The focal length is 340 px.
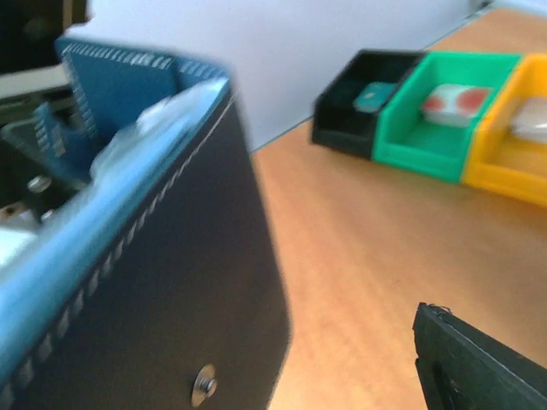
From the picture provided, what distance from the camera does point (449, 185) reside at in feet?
1.455

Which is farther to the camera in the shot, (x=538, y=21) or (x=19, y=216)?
(x=538, y=21)

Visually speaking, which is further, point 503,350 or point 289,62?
point 289,62

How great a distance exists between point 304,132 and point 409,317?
377 millimetres

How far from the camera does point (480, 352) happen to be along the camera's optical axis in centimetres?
6.5

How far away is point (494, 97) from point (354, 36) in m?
0.339

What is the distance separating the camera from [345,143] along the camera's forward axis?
516 millimetres

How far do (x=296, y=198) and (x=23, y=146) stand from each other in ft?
1.385

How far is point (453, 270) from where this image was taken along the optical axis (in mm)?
378

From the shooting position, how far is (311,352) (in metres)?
0.386

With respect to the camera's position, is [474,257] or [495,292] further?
[474,257]

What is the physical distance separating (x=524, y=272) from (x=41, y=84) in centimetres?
43.2

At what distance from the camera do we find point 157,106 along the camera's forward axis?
10.4cm

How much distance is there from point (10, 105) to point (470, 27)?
2.404ft

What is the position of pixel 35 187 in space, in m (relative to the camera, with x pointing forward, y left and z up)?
(0.155, 0.109, 0.008)

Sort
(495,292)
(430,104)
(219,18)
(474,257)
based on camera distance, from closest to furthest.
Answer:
(495,292), (474,257), (430,104), (219,18)

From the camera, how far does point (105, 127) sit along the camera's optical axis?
0.414ft

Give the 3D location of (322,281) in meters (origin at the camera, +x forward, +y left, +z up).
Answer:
(0.434, -0.062, -0.097)

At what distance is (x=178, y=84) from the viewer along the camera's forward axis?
99 millimetres

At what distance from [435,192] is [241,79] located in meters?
0.398

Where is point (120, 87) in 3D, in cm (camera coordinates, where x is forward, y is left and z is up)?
(11.2, 5.0, 3.9)

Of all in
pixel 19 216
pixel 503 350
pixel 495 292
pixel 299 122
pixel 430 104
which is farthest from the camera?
pixel 299 122

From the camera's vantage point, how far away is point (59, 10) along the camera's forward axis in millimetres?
138
